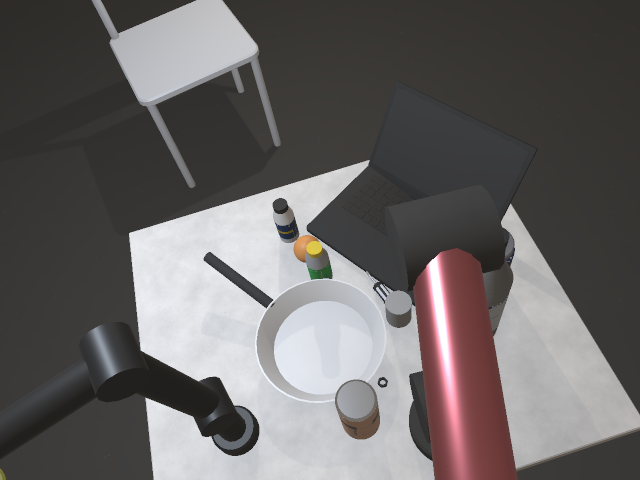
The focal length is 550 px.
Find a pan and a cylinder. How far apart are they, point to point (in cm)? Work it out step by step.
Pan: pixel (314, 335), depth ≈ 105.1 cm
Cylinder: pixel (398, 309), depth ≈ 99.8 cm
Gap in the image plane ≈ 16.2 cm
Depth gap = 105.1 - 99.8 = 5.3 cm
Total distance = √(gap in the image plane² + depth gap²) = √(16.2² + 5.3²) = 17.0 cm
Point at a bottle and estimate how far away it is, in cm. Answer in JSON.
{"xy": [285, 221], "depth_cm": 111.2}
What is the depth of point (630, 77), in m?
2.19
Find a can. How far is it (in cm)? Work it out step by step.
Location: (358, 409)
Edge pixels: (339, 416), (377, 403)
Span in the image = √((377 - 339)² + (416 - 403)²) = 40 px
Real span ≈ 6.3 cm
Depth = focal length · real span / span in the image = 550 · 6.3 / 40 = 86.6 cm
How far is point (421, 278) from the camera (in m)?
0.60
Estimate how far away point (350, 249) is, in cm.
113.4
